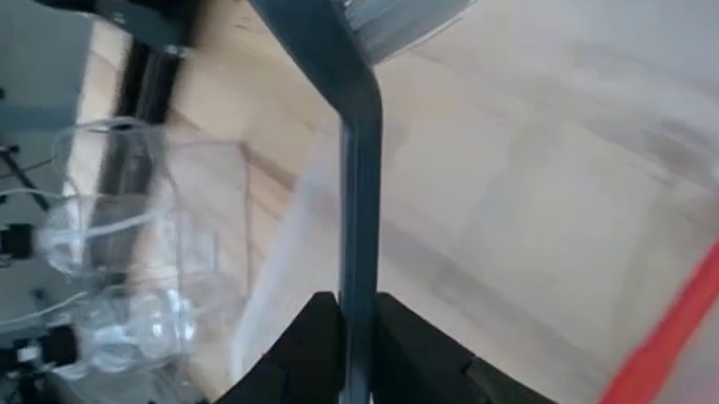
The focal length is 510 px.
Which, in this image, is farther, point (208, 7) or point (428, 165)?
point (208, 7)

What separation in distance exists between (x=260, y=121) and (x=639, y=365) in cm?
32.9

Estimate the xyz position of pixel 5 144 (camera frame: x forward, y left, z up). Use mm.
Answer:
(2878, 2116, 346)

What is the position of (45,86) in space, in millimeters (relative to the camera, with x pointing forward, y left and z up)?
(2547, 1639, 606)

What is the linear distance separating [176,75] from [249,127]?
0.124 metres

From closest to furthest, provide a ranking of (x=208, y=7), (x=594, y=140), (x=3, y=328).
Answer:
(x=594, y=140) < (x=208, y=7) < (x=3, y=328)

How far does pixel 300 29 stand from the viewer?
3.17 inches

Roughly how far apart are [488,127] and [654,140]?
0.293ft

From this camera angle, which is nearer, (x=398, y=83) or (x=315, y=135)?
(x=398, y=83)

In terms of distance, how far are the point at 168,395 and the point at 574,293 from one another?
1.195 ft

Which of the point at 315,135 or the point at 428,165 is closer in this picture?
the point at 428,165

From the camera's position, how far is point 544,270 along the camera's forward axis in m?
0.315

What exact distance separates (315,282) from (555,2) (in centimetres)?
25.7

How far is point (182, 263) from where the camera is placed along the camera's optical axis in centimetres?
49.2

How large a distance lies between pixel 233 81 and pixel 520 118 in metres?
0.264

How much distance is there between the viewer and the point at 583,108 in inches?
11.87

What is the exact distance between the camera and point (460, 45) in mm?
342

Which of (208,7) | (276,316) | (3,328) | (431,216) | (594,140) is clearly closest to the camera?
(594,140)

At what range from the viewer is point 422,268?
36.1 centimetres

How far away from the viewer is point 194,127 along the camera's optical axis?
50.3 centimetres

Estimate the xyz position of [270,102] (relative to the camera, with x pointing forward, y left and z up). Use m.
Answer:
(0.442, 0.078, 0.086)

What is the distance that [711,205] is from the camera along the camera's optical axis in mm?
269

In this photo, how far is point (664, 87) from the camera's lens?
280mm
